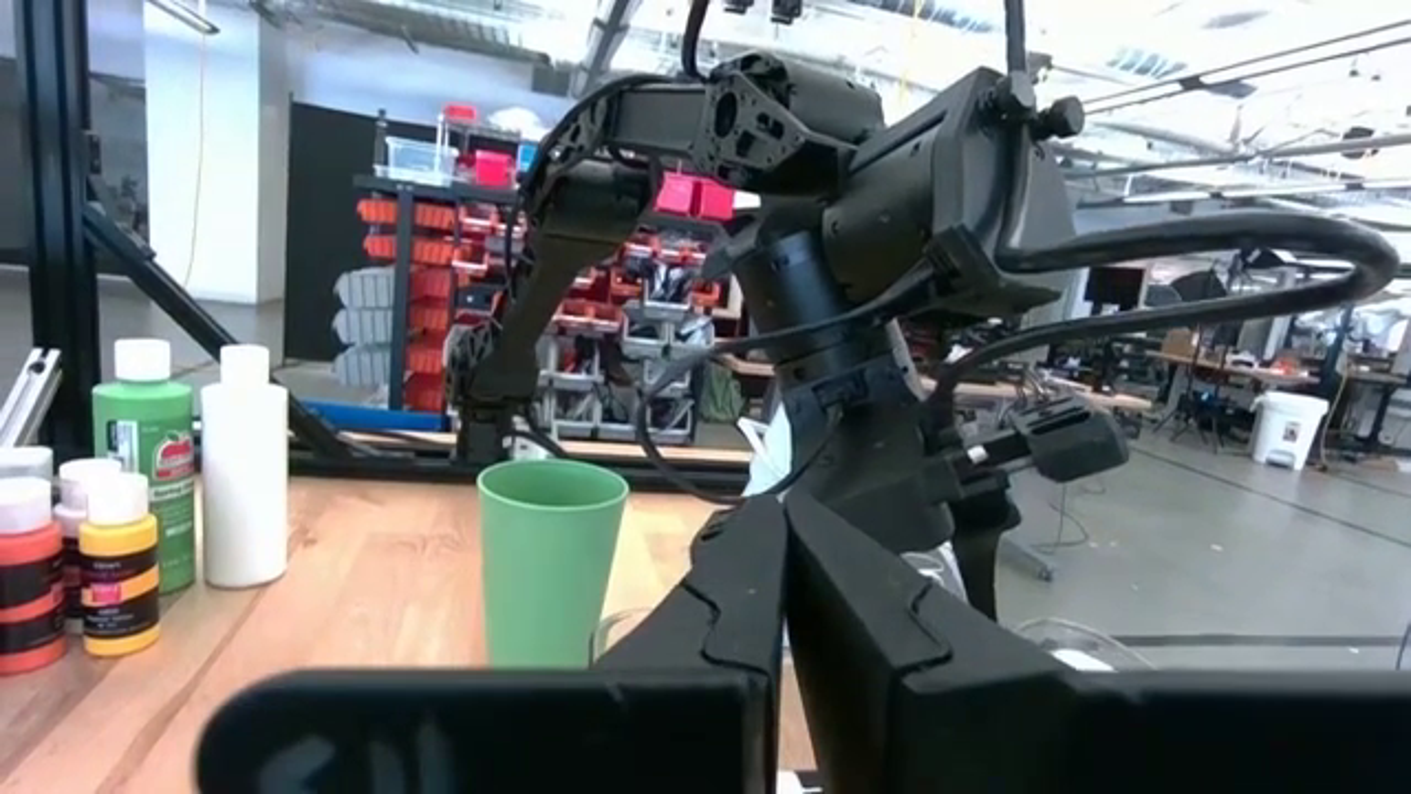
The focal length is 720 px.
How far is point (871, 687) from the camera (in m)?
0.065
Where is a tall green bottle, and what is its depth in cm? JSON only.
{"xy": [139, 404], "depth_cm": 43.5}
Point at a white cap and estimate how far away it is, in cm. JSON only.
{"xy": [139, 353], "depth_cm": 44.2}
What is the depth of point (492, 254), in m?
2.290
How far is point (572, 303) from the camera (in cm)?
231.3
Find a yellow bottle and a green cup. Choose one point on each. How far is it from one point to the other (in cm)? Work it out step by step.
Yellow bottle: at (120, 528), depth ≈ 39.1 cm
Green cup: at (580, 517), depth ≈ 38.4 cm
Offset in the image plane ≈ 25.5 cm
Depth offset = 39.1 - 38.4 = 0.7 cm
Total distance = sqrt(offset in the image plane^2 + depth offset^2) = sqrt(25.5^2 + 0.7^2) = 25.5 cm
